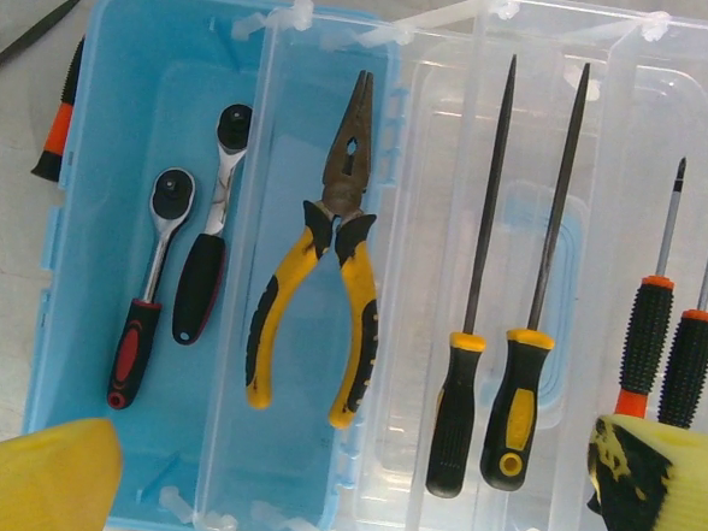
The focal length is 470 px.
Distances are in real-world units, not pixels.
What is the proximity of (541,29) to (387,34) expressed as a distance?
66mm

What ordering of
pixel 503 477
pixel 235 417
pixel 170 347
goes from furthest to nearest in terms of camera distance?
pixel 170 347 → pixel 235 417 → pixel 503 477

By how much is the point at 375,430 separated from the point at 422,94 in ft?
0.709

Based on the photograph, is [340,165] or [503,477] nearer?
[503,477]

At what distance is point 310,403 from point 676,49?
8.54 inches

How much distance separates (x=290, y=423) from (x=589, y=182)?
0.776 feet

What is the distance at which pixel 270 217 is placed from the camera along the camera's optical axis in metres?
0.217

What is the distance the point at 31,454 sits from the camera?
74 millimetres

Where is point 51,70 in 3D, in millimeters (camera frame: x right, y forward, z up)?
(-196, 300, 126)

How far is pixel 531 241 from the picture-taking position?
30.3 centimetres

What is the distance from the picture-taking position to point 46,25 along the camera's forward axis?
30.0 centimetres

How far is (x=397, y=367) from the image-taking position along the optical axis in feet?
0.984

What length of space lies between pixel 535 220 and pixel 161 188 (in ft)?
0.764

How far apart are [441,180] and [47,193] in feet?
0.829

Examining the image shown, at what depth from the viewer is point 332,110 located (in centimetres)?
22.6

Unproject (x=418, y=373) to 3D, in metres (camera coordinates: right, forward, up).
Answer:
(0.041, 0.300, -0.068)

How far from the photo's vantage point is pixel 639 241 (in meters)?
0.305

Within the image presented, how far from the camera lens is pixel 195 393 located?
29.3 centimetres

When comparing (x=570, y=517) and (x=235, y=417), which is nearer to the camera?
(x=570, y=517)

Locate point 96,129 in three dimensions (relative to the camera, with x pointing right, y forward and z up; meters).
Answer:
(-0.131, 0.237, 0.069)

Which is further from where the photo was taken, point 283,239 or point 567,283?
point 567,283

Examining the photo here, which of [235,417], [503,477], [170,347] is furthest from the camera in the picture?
[170,347]

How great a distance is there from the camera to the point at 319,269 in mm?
224
